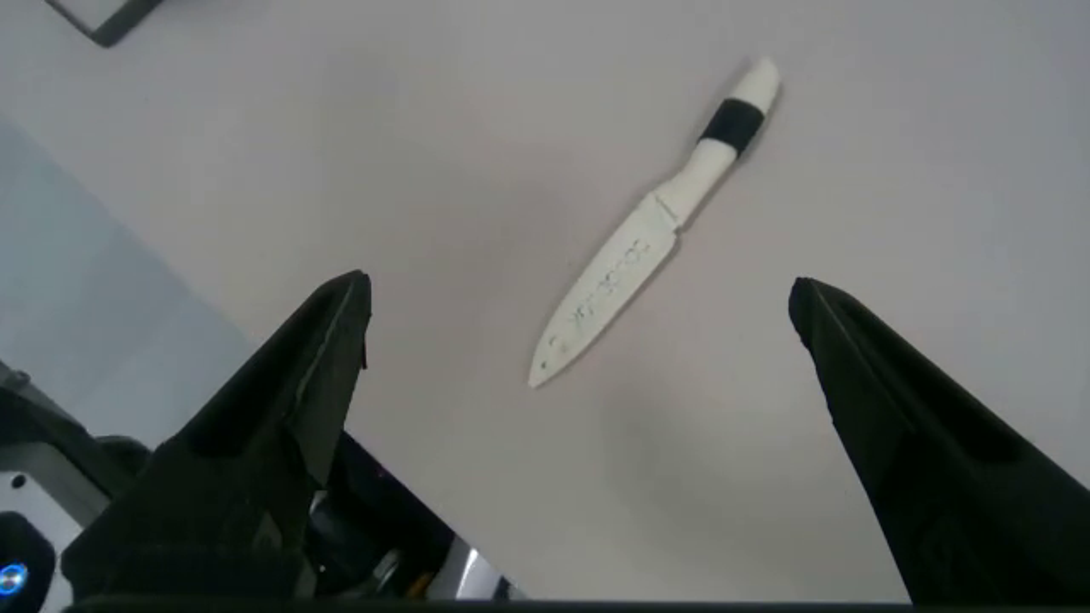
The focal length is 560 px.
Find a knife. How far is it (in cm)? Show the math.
Location: (637, 247)
Opposite edges: (528, 379), (779, 78)
Span in pixels = sqrt((779 - 528)^2 + (379 - 78)^2) = 392 px
Actual span ≈ 22.5 cm
Distance = focal length * actual span / span in pixels = 560 * 22.5 / 392 = 32.1 cm
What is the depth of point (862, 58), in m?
0.34
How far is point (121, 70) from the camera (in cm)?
35.1
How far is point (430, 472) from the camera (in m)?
0.29
